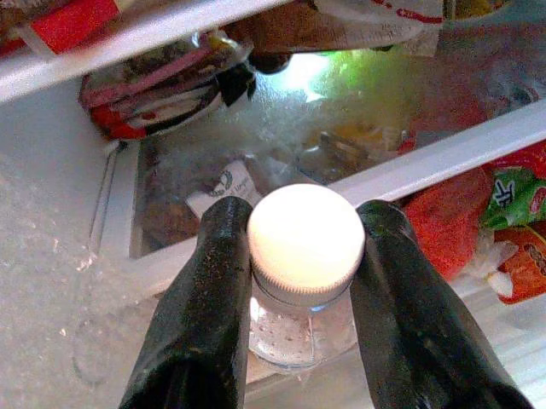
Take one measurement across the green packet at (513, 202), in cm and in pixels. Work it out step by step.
Actual span ≈ 6.1 cm
Endpoints: (513, 167), (513, 225)
Span in the image = 225 - 167 = 58 px
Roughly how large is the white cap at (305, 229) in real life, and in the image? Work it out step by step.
Actual span ≈ 3.0 cm
Endpoints: (305, 184), (305, 305)
Span in the image = 305 - 184 = 121 px
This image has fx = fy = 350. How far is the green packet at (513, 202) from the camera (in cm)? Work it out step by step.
Distance = focal length × actual span / span in the image = 350 × 6.1 / 58 = 36.8 cm
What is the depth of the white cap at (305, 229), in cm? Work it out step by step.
Distance = focal length × actual span / span in the image = 350 × 3.0 / 121 = 8.7 cm
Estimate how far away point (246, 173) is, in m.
0.367
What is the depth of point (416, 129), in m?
0.395
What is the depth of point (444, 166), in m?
0.290
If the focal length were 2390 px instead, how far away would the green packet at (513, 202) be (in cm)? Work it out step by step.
Distance = focal length × actual span / span in the image = 2390 × 6.1 / 58 = 251.4 cm
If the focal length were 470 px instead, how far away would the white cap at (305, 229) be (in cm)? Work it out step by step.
Distance = focal length × actual span / span in the image = 470 × 3.0 / 121 = 11.7 cm
